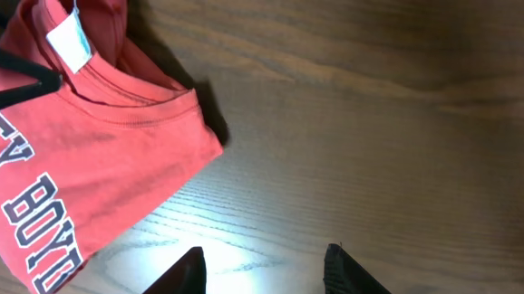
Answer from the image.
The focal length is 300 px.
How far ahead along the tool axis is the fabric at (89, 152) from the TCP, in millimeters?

174 mm

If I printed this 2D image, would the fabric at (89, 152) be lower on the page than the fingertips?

no

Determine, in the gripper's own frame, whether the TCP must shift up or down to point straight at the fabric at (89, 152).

down

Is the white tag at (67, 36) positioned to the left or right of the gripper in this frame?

left

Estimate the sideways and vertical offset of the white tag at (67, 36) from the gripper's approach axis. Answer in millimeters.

left: 156 mm / up: 66 mm

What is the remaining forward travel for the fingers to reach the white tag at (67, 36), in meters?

0.178 m

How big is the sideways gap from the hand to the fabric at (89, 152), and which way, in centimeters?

left: 16.0 cm

